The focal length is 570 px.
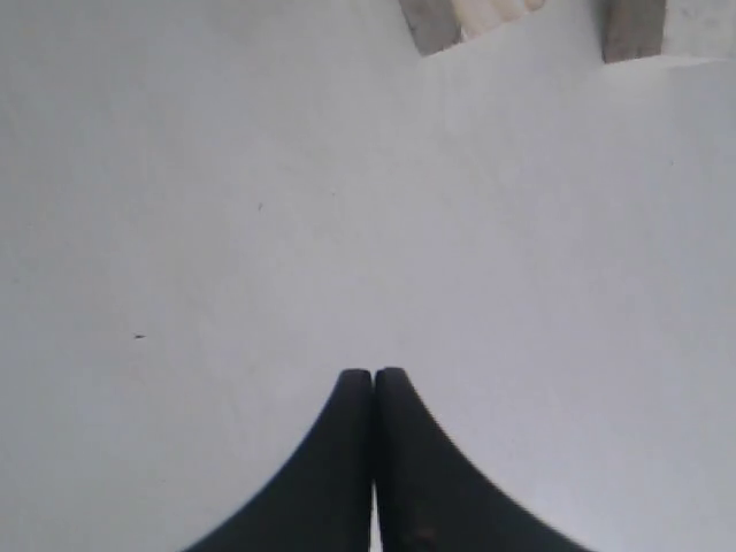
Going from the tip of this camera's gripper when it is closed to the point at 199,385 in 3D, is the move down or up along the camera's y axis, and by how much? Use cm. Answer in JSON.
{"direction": "down", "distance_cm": 2.8}

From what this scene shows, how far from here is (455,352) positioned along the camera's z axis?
299mm

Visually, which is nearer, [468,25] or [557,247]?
[468,25]

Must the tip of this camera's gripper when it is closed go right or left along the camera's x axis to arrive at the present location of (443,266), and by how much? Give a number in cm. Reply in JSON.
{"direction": "right", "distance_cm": 3.8}

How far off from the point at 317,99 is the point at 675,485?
1.044 feet

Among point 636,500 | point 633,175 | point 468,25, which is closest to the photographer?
point 468,25

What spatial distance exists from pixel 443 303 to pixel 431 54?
4.79 inches

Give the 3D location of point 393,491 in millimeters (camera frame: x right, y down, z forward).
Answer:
(4, 32, 76)

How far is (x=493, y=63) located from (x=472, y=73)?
0.040 feet

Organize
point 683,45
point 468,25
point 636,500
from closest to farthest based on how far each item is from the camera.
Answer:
point 468,25, point 683,45, point 636,500

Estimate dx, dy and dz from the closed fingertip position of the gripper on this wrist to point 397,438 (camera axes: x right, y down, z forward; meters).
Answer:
(0.003, -0.005, -0.032)

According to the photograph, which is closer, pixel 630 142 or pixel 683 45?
pixel 683 45

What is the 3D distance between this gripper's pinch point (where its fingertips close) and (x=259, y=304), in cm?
15.7

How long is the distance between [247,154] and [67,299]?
0.328ft

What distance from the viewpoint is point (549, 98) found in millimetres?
286

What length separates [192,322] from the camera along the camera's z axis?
26.2cm

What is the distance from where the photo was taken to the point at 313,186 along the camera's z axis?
0.26 meters

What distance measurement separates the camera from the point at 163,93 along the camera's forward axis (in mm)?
242

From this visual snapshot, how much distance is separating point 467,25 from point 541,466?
243mm

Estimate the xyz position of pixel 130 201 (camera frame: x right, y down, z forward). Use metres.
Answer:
(-0.102, -0.023, 0.246)

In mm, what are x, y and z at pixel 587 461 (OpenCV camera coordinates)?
(129, 121, 334)

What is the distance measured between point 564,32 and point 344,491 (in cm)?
27.0

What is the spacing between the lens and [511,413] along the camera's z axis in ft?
1.03

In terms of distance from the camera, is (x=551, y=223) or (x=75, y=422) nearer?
(x=75, y=422)

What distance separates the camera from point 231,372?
0.888ft

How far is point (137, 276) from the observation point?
9.94 inches

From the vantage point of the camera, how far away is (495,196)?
0.945ft
